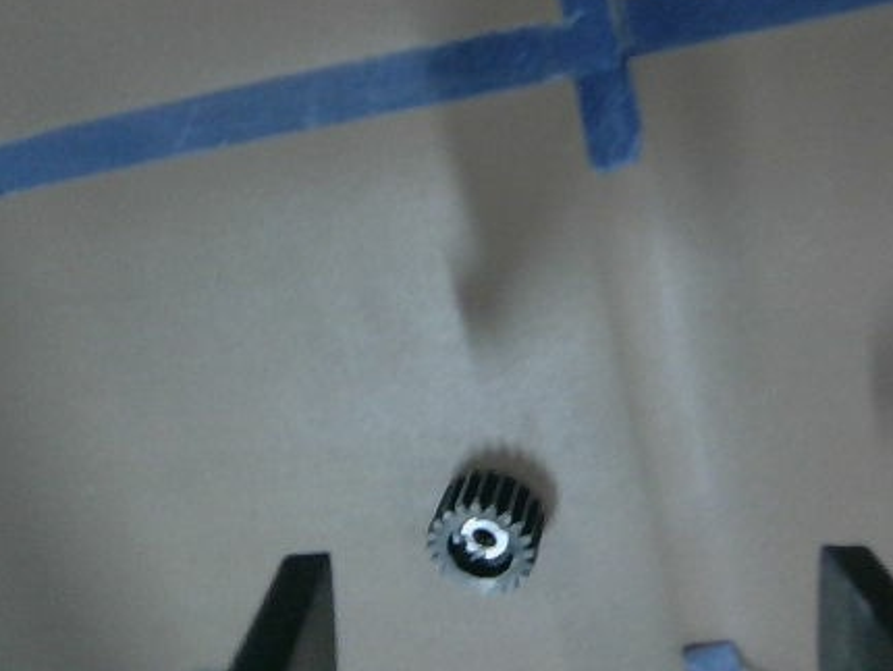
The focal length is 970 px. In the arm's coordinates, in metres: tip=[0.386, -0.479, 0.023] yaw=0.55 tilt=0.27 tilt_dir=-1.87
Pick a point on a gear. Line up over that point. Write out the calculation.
Gear: at (491, 526)
Where the gripper would land: (593, 488)
Error right in the image ≈ -0.020 m
Error up in the image ≈ -0.005 m
Image right, in the arm's axes = (cos(yaw), sin(yaw)) = (cos(0.55), sin(0.55)) = (0.853, 0.523)
Image up, in the arm's axes = (-sin(yaw), cos(yaw)) = (-0.523, 0.853)
Move = error right × image right + error up × image up = -0.020 × (0.853, 0.523) + (-0.005) × (-0.523, 0.853) = (-0.014, -0.015) m
Goal = tip + move = (0.386, -0.479) + (-0.014, -0.015) = (0.372, -0.494) m
Length of the move = √((-0.014)² + (-0.015)²) = 0.021 m
Already lined up (within 0.02 m)? 0.021 ≥ 0.02, so no
